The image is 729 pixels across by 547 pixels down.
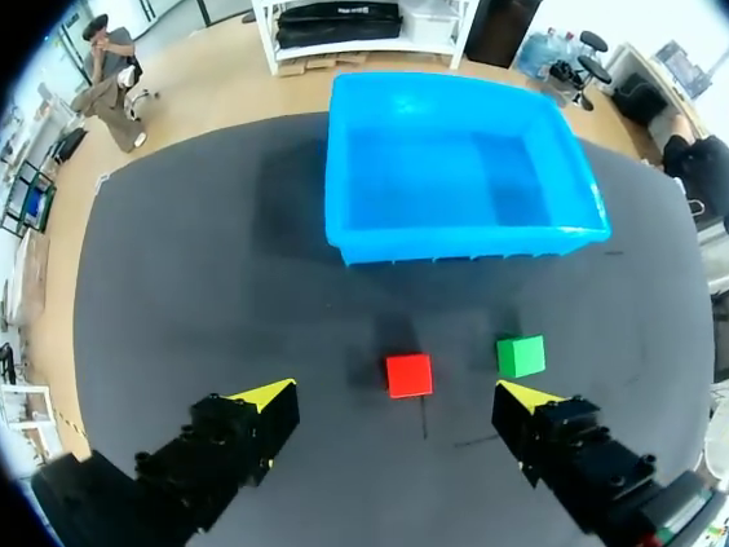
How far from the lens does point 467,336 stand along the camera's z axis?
20.7cm

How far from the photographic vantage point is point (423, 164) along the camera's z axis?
244mm

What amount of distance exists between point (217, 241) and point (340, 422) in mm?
197

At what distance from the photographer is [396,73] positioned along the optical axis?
193mm

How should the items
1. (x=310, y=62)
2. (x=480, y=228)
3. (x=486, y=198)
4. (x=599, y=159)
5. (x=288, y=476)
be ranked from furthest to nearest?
(x=310, y=62)
(x=599, y=159)
(x=486, y=198)
(x=288, y=476)
(x=480, y=228)

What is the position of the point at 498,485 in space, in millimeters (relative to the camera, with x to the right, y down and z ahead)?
(116, 194, 169)

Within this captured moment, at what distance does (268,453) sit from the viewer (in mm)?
74

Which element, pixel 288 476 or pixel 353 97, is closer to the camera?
pixel 288 476

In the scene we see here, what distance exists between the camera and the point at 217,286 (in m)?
0.224

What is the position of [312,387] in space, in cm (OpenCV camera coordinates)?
(-4.4, 9.0, 20.2)

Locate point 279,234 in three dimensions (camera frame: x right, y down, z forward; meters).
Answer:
(-0.077, -0.035, 0.236)

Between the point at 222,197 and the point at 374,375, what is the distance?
0.748 feet

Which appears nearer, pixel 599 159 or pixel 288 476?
pixel 288 476

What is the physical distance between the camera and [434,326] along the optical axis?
211mm

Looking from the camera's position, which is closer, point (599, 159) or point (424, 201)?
point (424, 201)

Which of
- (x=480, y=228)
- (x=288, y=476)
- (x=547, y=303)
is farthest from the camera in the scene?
(x=547, y=303)

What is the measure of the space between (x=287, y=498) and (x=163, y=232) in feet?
0.956

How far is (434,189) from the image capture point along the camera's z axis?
0.783 feet

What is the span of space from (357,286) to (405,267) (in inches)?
1.68

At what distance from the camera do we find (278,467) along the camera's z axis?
0.593 ft

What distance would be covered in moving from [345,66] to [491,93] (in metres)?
1.509

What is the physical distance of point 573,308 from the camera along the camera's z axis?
0.209 m

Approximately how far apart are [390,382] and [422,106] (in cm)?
24.7
